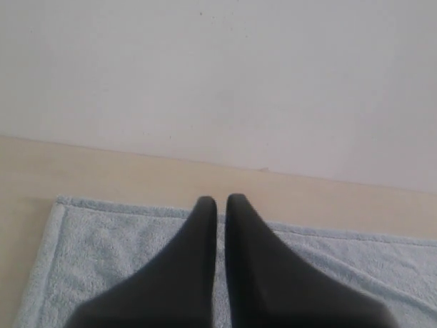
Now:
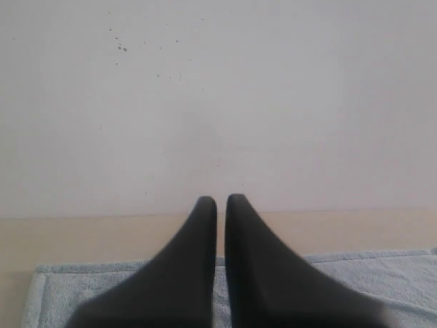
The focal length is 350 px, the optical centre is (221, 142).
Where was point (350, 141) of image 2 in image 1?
[392, 119]
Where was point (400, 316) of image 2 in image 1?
[404, 310]
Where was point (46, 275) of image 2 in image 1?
[65, 207]
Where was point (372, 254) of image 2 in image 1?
[387, 238]
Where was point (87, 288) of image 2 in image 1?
[103, 227]
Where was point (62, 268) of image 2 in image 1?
[81, 202]
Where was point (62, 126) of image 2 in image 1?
[94, 57]
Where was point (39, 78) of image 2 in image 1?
[75, 2]
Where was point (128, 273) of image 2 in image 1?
[143, 218]
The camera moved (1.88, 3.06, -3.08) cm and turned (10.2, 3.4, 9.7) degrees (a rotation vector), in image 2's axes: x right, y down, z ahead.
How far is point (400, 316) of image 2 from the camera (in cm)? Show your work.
Match in image 1: (404, 310)
Lens distortion: small
With the camera's turn undone = (404, 310) rotated by (-10.2, -3.4, -9.7) degrees = (427, 351)
Disparity in y = 351 − 316 = 35 px
Pixels from centre = 351 − 142 = 209 px
Depth = (focal length × move down − pixels from centre × move ahead) ÷ disparity = (350 × 3.06 − 209 × (-3.08)) ÷ 35 = (1071 − (-643.72)) ÷ 35 = 1714.72 ÷ 35 = 49.0 cm
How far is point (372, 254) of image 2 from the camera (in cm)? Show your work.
Match in image 1: (387, 238)
Lens distortion: small
With the camera's turn undone = (387, 238) rotated by (-10.2, -3.4, -9.7) degrees = (391, 276)
Disparity in y = 276 − 254 = 22 px
Pixels from centre = 276 − 142 = 134 px
Depth = (focal length × move down − pixels from centre × move ahead) ÷ disparity = (350 × 3.06 − 134 × (-3.08)) ÷ 22 = (1071 − (-412.72)) ÷ 22 = 1483.72 ÷ 22 = 67.4 cm
